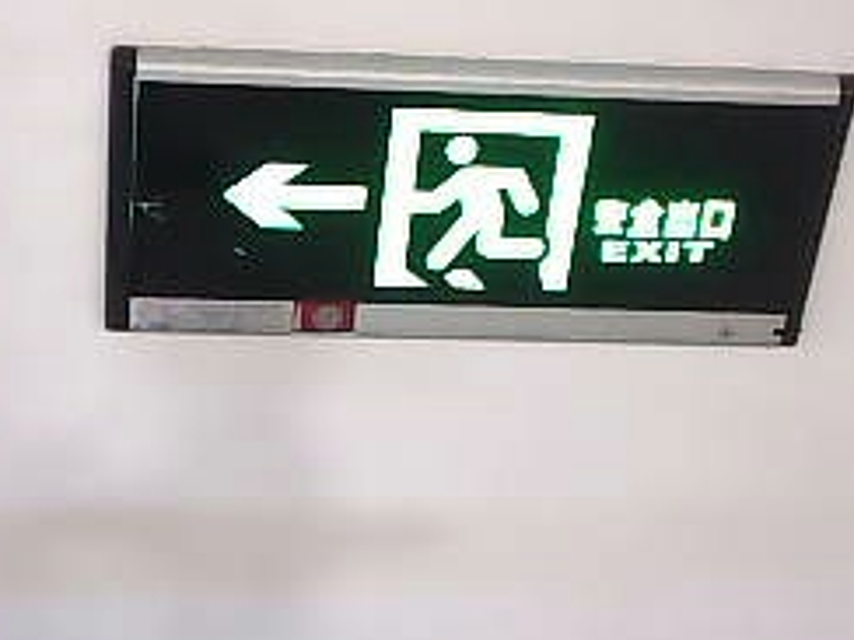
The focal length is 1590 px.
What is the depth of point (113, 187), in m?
0.801
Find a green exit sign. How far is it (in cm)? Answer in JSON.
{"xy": [295, 194], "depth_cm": 81.0}
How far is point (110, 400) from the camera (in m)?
0.867
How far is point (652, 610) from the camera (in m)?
0.975
